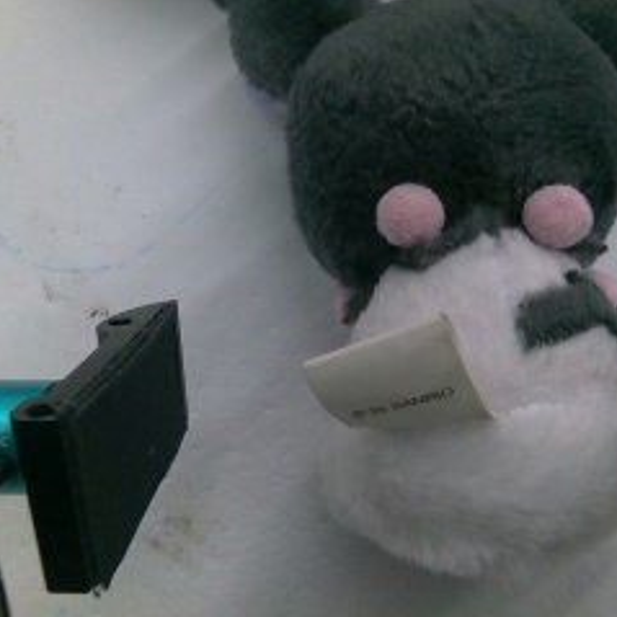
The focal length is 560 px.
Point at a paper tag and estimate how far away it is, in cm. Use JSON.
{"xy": [398, 383], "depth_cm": 6.5}
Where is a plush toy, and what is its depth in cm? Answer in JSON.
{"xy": [463, 295], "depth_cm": 7.8}
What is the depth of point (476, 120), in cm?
8.6
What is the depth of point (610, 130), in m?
0.09
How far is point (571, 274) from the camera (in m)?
0.08
